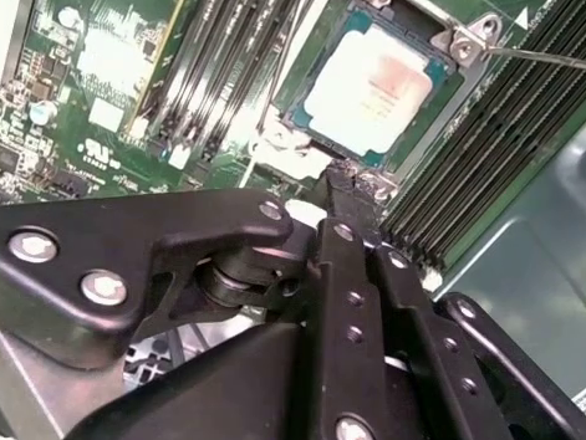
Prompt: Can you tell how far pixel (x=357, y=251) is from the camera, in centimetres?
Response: I'd say 11.4 centimetres.

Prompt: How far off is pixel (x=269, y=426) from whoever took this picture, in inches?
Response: It's roughly 2.6 inches from the lens.

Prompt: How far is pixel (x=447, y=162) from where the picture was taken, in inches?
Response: Depth: 8.8 inches.

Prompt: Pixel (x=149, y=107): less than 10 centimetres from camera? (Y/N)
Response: N

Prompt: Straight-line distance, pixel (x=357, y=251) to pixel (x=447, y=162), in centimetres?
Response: I get 12.8 centimetres.

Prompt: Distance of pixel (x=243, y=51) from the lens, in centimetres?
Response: About 20.5 centimetres from the camera.

